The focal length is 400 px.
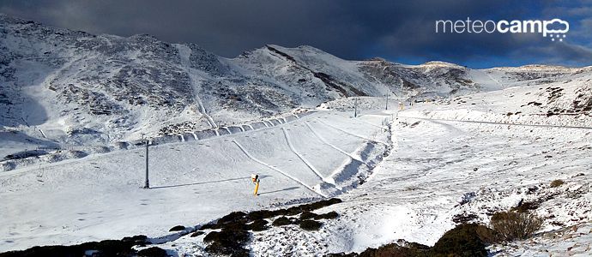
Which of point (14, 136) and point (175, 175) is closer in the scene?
point (175, 175)

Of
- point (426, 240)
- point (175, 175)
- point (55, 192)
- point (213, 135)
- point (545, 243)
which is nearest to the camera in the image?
point (545, 243)

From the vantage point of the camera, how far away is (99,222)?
2395 cm

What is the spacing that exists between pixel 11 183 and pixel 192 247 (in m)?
22.2

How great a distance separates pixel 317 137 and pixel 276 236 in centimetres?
4293

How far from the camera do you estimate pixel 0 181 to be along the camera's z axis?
30.4 meters

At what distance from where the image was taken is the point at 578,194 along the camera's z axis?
16.6 m

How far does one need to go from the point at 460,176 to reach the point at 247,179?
18.5 m

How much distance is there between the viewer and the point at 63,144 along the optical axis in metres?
69.2

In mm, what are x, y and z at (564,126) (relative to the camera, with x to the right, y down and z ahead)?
(28465, -228, 42219)

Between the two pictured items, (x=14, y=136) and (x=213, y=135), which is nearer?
(x=213, y=135)

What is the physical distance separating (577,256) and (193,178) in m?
31.7

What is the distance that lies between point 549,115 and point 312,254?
46.6m

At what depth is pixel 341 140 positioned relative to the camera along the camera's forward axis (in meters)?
57.3

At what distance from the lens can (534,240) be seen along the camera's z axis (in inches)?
498

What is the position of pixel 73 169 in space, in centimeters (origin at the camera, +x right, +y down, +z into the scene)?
(-1926, 353, 3441)

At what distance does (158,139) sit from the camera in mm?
47094

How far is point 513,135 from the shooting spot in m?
43.8

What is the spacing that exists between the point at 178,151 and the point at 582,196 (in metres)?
37.3

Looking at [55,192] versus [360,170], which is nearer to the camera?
[55,192]

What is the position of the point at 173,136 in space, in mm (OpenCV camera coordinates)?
(-15228, 1015, 49531)

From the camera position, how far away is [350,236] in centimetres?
1762

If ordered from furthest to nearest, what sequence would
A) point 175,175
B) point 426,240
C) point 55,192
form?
point 175,175 > point 55,192 > point 426,240
